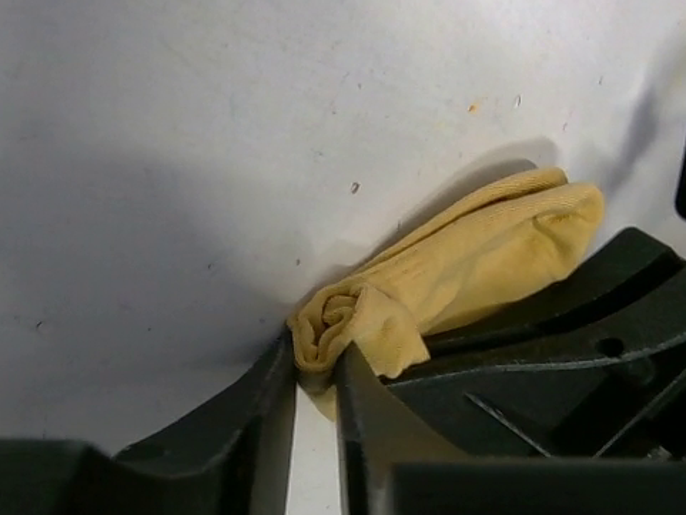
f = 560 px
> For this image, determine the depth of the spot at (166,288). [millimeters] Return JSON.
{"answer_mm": 115}
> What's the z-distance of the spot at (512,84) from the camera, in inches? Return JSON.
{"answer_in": 6.4}
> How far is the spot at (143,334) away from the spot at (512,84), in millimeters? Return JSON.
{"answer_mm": 122}
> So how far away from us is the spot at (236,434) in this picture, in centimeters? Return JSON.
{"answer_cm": 8.1}
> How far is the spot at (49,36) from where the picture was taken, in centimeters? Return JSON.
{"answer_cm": 8.0}
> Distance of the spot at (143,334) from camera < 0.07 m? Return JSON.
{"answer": false}
